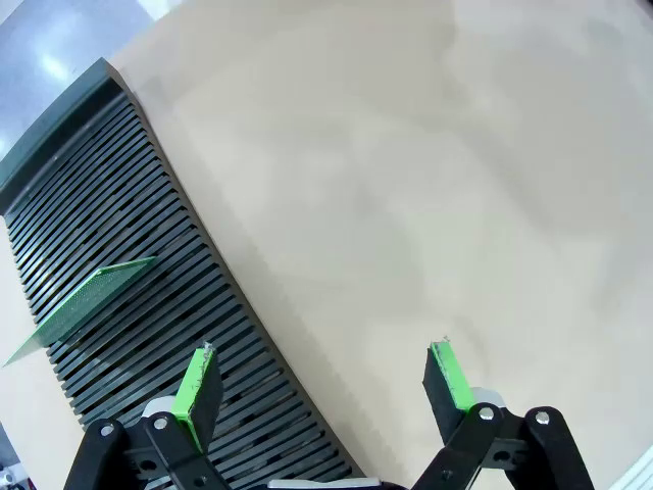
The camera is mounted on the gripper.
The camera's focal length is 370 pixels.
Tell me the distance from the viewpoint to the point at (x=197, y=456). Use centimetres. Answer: 7.7 centimetres, roughly.
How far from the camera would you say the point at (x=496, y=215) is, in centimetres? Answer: About 24.0 centimetres from the camera.
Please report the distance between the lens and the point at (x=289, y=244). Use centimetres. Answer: Its depth is about 25.2 centimetres.
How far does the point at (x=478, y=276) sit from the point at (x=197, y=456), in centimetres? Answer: I'd say 21.2 centimetres.
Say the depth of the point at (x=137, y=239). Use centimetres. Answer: Close to 24.3 centimetres.
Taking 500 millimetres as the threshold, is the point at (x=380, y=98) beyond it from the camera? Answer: No.
